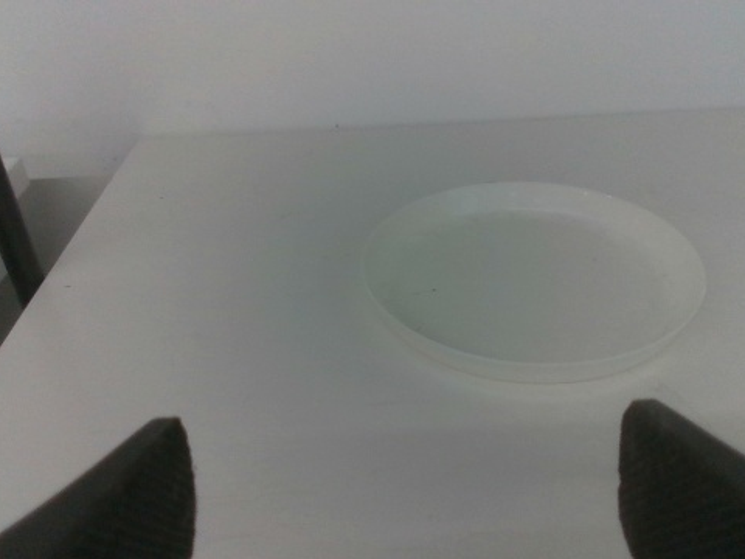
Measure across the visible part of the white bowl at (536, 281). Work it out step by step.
Real size ≈ 18.3 cm
Edges: (367, 283), (705, 283)
Apparent size = 705 - 367 = 338 px
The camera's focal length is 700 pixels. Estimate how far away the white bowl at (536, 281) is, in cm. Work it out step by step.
Depth = focal length * real size / apparent size = 700 * 18.3 / 338 = 37.9 cm
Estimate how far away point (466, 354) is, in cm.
33.3
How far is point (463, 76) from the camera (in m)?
0.608
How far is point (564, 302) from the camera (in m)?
0.389
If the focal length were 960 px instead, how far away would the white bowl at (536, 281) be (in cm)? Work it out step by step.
Depth = focal length * real size / apparent size = 960 * 18.3 / 338 = 52.0 cm
